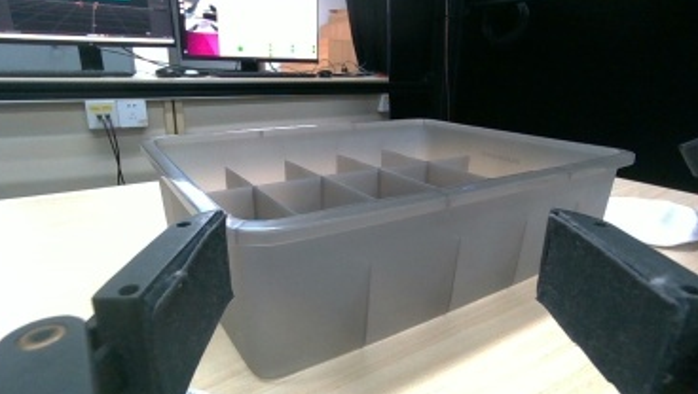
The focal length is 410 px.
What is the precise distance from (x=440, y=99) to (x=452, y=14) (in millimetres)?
276

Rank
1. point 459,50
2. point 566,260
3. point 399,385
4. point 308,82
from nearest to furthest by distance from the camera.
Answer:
point 566,260 → point 399,385 → point 308,82 → point 459,50

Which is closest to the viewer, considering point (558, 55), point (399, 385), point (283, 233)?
point (283, 233)

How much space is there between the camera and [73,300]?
9.54 inches

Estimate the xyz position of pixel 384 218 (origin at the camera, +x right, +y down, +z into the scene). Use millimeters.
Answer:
(15, 9, 173)

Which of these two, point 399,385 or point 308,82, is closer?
point 399,385

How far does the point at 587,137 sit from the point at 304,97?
0.87 metres

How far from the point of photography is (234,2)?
1.64 m

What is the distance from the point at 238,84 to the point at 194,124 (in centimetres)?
20.1

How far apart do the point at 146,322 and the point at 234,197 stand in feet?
0.80

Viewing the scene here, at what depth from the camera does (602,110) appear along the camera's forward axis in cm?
109.4

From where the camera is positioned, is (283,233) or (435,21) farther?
(435,21)

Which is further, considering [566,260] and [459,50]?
[459,50]

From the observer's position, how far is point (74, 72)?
1.22 metres

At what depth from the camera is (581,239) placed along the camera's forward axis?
8.2 centimetres

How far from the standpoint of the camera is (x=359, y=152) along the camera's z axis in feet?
1.44

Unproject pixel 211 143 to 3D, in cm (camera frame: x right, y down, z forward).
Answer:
(-12.0, -4.7, 35.7)

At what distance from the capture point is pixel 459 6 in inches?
54.62

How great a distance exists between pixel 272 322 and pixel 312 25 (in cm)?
181.9

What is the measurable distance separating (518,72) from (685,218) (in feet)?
3.29

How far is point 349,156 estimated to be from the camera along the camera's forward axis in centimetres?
43.3

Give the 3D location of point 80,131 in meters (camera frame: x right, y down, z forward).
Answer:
(-0.786, -0.191, 1.191)

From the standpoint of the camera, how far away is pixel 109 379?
0.200 feet
